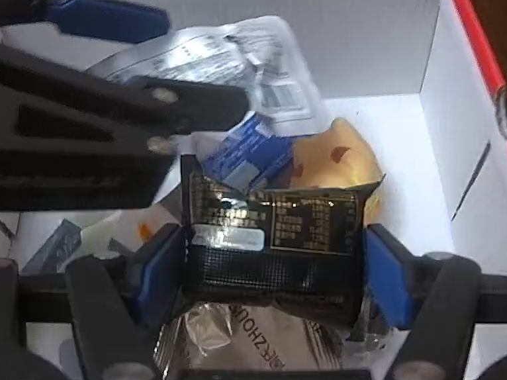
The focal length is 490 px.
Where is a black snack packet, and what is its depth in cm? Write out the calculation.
Position in the image: (288, 250)
Endpoints: (260, 305), (277, 190)
Apparent size = sqrt((277 - 260)^2 + (305 - 190)^2) = 116 px
Real size: about 3.4 cm
Depth = focal length * real size / apparent size = 490 * 3.4 / 116 = 14.4 cm
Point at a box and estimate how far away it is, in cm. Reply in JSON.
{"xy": [394, 47], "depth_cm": 29.9}
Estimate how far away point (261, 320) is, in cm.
19.7
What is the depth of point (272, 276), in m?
0.13
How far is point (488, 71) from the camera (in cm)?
20.6
